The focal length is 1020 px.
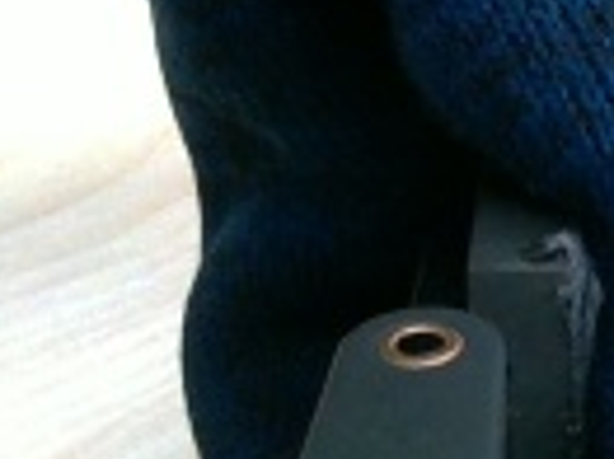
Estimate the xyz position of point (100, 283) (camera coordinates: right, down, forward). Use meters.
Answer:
(-0.055, 0.014, 0.310)

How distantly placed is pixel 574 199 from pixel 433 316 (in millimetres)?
15

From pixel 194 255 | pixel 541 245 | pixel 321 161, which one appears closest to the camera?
pixel 541 245

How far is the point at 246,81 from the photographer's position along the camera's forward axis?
0.318ft

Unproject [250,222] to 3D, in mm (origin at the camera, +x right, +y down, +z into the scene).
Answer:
(-5, -1, 107)

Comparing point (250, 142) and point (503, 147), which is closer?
point (503, 147)

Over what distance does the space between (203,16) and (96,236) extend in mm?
229

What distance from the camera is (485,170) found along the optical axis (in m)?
0.089

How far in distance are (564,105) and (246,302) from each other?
0.146 feet

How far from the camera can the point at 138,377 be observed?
0.298 m

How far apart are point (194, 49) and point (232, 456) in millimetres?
45

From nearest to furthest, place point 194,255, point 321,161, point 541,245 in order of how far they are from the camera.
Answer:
1. point 541,245
2. point 321,161
3. point 194,255

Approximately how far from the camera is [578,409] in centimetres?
7.9

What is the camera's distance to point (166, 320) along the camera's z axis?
0.311 m

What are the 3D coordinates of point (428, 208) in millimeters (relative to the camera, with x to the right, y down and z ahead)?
(12, -2, 98)

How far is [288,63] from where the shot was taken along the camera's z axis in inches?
3.75

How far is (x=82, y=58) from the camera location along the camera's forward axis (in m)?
0.355

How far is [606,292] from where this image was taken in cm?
7.8

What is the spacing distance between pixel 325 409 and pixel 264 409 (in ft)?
0.150

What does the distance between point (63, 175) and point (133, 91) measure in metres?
0.043

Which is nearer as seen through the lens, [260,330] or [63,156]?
[260,330]

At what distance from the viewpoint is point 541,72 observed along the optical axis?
76mm
